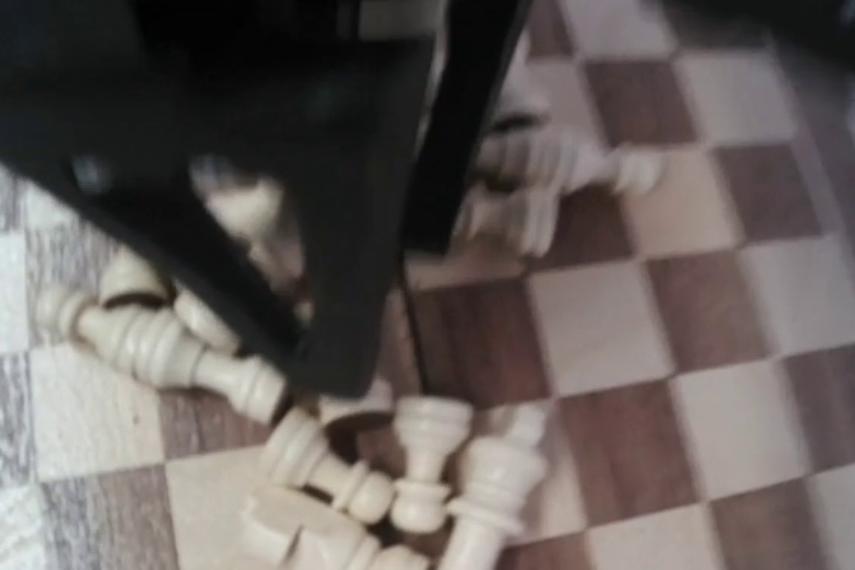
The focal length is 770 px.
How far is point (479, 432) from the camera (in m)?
0.171
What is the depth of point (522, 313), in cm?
18.0
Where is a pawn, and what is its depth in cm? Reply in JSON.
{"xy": [432, 425], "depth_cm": 15.6}
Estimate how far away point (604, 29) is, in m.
0.210
